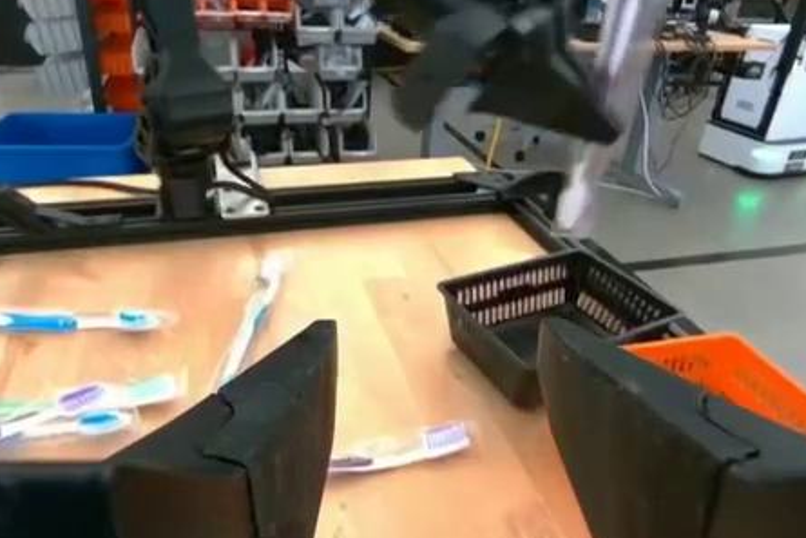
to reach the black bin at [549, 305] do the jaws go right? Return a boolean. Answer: True
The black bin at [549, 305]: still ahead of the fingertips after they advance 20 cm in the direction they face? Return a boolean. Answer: True
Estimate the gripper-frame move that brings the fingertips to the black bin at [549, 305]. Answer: 13.8 cm right, 17.7 cm down, 36.6 cm forward
